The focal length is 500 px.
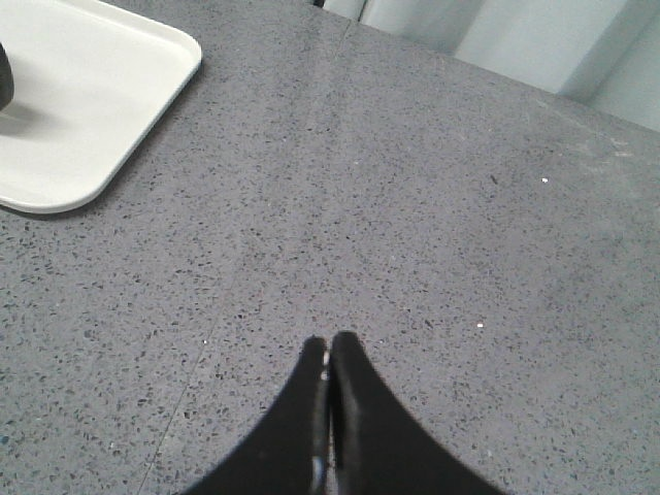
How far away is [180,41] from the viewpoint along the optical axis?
431 millimetres

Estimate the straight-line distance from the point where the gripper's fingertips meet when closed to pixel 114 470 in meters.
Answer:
0.16

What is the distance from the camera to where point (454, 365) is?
299 mm

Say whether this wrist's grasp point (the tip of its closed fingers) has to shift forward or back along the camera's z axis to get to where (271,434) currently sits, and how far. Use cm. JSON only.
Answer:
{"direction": "back", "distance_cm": 4.2}

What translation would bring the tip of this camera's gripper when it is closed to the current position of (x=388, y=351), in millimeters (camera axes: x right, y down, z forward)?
(31, 35, 177)

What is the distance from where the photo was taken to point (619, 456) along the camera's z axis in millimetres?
287

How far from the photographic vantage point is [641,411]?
0.31 metres

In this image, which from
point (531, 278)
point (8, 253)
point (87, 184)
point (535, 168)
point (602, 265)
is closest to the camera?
point (8, 253)

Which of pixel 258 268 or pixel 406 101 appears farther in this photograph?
pixel 406 101

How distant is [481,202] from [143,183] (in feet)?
0.83

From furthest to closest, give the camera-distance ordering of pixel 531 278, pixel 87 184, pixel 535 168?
pixel 535 168 > pixel 531 278 > pixel 87 184

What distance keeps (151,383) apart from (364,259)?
0.15 metres

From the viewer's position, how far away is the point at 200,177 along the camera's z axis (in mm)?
347

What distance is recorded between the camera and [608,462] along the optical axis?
283 millimetres

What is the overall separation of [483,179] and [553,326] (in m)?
0.14

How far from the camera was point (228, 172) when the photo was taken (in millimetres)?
356

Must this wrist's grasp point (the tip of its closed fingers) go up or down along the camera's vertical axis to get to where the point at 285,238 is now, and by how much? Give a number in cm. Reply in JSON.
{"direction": "up", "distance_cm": 3.0}

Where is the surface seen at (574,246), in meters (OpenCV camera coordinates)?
(0.189, 0.008, 0.398)

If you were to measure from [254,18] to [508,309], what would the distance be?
369mm

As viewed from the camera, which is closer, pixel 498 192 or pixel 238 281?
pixel 238 281

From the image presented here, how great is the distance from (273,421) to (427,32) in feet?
1.82

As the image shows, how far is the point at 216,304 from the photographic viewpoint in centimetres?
28.6

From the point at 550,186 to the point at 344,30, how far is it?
26.4 centimetres

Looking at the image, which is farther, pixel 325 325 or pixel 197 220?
pixel 197 220

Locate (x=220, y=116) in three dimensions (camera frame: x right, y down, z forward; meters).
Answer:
(-0.089, -0.094, 0.394)

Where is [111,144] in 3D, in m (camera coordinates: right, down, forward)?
(-0.150, -0.062, 0.343)

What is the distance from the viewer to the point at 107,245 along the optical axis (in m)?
0.29
